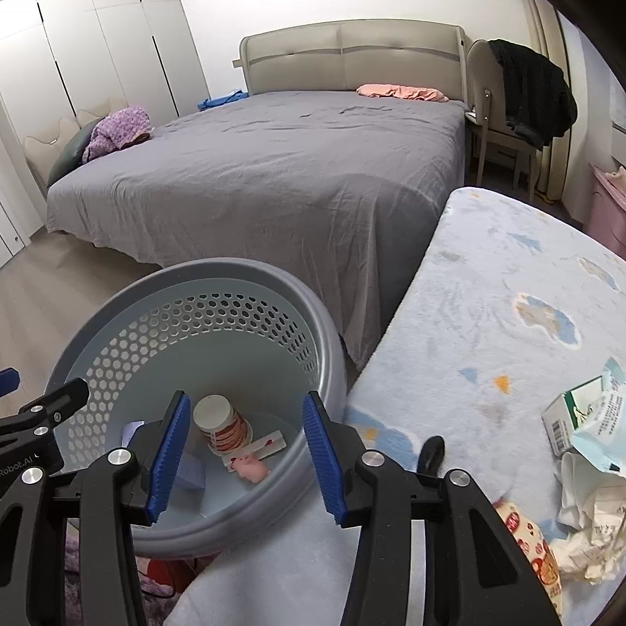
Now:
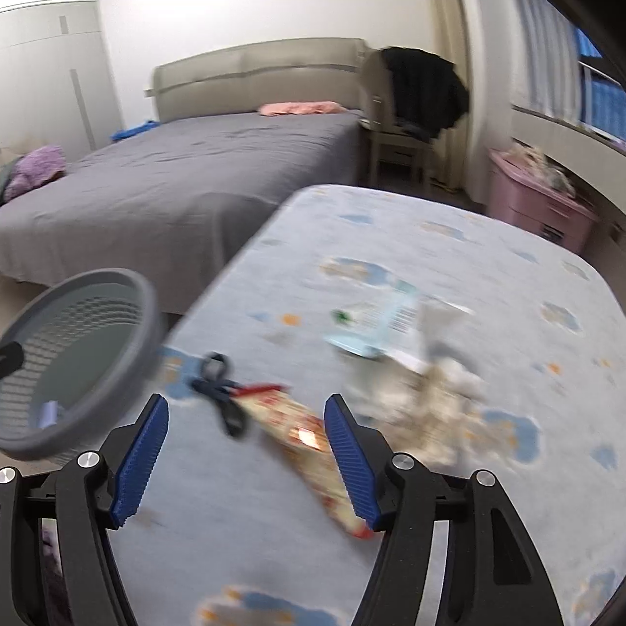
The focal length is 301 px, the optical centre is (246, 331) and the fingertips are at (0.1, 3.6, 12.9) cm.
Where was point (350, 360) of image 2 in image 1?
[567, 458]
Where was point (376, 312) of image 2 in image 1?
[612, 412]
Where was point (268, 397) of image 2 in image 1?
[507, 516]
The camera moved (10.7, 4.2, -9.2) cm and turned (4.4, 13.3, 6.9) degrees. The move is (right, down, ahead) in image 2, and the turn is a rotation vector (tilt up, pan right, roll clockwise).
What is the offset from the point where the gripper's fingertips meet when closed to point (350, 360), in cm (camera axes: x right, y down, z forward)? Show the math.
Same point in image 1: (567, 458)
Lens distortion: too large to triangulate
Estimated depth ≈ 22.0 cm
Right of the camera ≈ 7.9 cm
Down from the camera ≈ 2.2 cm
From the fingertips = (right, down, depth) − fingertips = (7.9, 2.2, 22.0) − (0.1, 3.6, 12.9) = (7.8, -1.4, 9.1) cm
Between the fingers? no
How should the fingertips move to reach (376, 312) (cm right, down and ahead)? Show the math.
Same point in image 1: (612, 412)
Lens distortion: too large to triangulate
Estimated depth ≈ 19.4 cm
Right of the camera ≈ 9.0 cm
Down from the camera ≈ -1.3 cm
From the fingertips = (right, down, depth) − fingertips = (9.0, -1.3, 19.4) − (0.1, 3.6, 12.9) = (8.9, -4.9, 6.5) cm
Between the fingers? no
